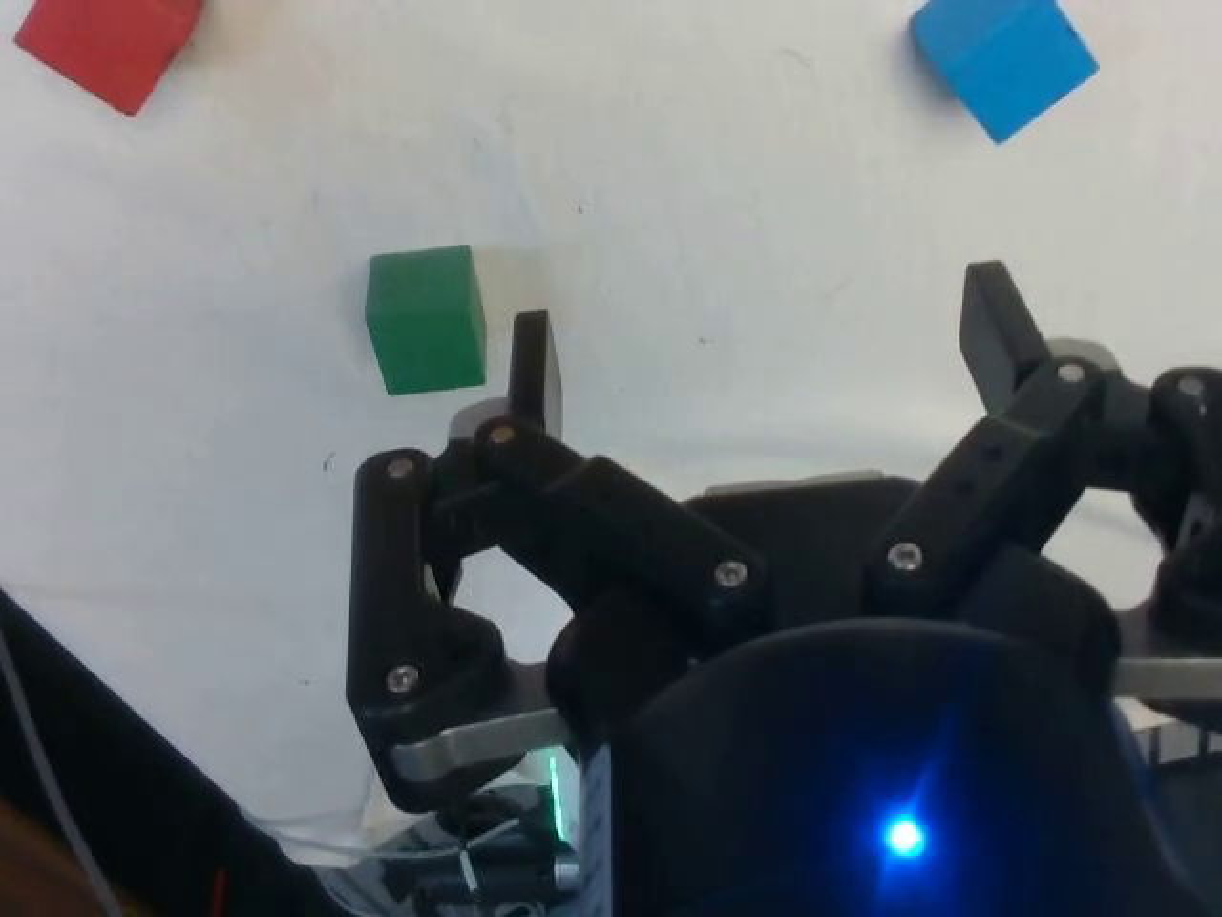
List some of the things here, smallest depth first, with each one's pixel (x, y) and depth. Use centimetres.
blue cube: [1009, 62], 47.2 cm
green cube: [424, 318], 53.8 cm

